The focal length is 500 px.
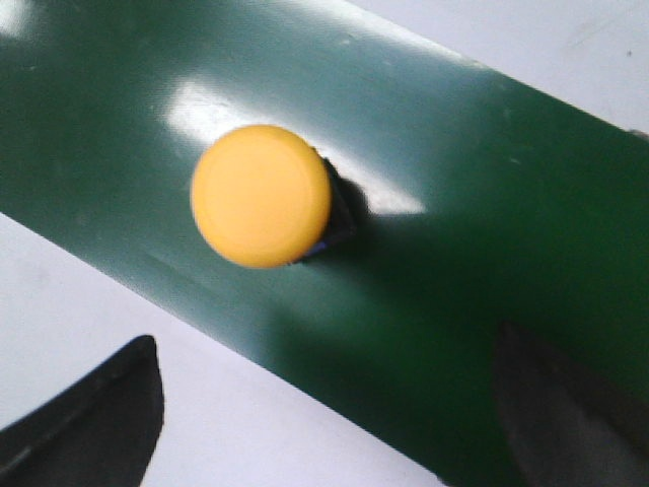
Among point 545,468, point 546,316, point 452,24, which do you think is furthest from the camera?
point 452,24

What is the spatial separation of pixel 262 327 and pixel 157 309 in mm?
107

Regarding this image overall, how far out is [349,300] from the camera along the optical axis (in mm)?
203

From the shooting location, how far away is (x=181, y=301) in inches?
8.44

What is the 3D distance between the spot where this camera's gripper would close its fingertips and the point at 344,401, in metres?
0.095

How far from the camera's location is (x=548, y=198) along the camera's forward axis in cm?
19.2

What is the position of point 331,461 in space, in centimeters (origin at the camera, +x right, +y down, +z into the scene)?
(0.5, 12.5, 27.5)

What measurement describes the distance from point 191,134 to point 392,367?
12.8 cm

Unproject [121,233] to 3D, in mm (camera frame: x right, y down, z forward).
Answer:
(-87, 1, 218)

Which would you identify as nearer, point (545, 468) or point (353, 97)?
point (545, 468)

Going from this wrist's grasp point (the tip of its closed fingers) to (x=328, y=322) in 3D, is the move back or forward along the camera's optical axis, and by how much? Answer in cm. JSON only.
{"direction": "forward", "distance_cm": 8.8}

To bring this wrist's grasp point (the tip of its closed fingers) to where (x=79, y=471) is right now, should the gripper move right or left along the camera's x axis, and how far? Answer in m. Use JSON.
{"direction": "left", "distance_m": 0.041}

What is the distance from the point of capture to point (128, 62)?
0.217 metres

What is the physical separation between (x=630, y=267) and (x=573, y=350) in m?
0.037

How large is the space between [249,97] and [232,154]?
10.1 centimetres

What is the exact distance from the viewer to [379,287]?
20.2cm

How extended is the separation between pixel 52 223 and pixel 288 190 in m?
0.156

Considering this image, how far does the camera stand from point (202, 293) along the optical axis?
213 millimetres

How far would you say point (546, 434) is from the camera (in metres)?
0.093

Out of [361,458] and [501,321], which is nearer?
[501,321]

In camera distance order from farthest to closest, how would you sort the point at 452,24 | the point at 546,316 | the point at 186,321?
1. the point at 452,24
2. the point at 186,321
3. the point at 546,316

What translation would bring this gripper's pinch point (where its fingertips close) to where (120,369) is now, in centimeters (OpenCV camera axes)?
(-4.1, -0.6, -2.1)

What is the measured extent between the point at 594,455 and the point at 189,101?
0.190 m

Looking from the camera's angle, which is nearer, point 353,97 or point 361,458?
point 353,97

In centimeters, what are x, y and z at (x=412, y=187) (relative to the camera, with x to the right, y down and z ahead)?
(3.6, -1.8, 20.0)

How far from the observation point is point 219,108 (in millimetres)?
211

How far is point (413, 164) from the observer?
19.9 centimetres
